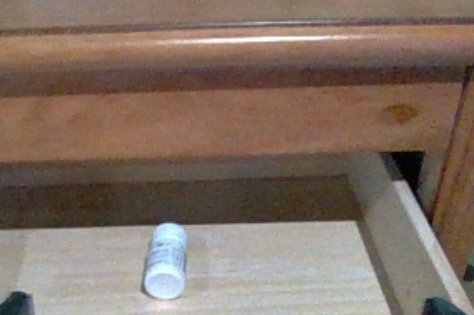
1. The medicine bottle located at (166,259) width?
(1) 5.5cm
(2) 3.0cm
(2) 3.0cm
